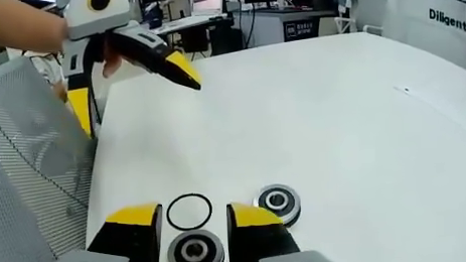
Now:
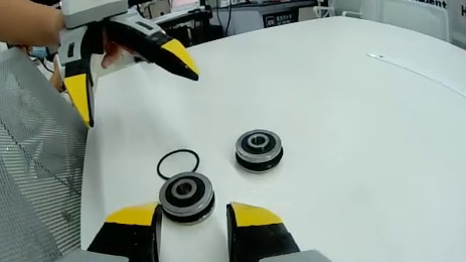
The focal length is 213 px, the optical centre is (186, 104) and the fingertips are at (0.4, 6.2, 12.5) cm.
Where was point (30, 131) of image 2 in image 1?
[33, 148]
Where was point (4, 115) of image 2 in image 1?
[7, 131]
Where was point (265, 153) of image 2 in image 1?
[283, 216]
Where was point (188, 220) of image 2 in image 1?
out of view
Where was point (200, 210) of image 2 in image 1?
out of view
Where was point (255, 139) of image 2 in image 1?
[273, 198]
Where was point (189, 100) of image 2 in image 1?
[198, 114]
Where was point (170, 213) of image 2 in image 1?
out of view
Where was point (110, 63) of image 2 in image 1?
[111, 73]
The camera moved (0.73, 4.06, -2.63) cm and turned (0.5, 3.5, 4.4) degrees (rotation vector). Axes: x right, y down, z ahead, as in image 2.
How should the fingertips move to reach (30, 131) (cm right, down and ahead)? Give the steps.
Same point in image 1: (33, 148)
Lens distortion: too large to triangulate
Depth ≈ 21.3 cm
Right of the camera ≈ -19.4 cm
Down from the camera ≈ 3.3 cm
Offset = (right, down, depth) - fingertips = (-19.4, 3.3, 21.3) - (0.4, 6.2, 12.5) = (-19.8, -2.9, 8.8) cm
Between the fingers? no
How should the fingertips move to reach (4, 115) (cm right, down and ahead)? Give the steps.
Same point in image 1: (7, 131)
Lens distortion: too large to triangulate
Depth ≈ 18.6 cm
Right of the camera ≈ -21.8 cm
Down from the camera ≈ 1.3 cm
Offset = (right, down, depth) - fingertips = (-21.8, 1.3, 18.6) - (0.4, 6.2, 12.5) = (-22.2, -4.9, 6.1) cm
Between the fingers? no
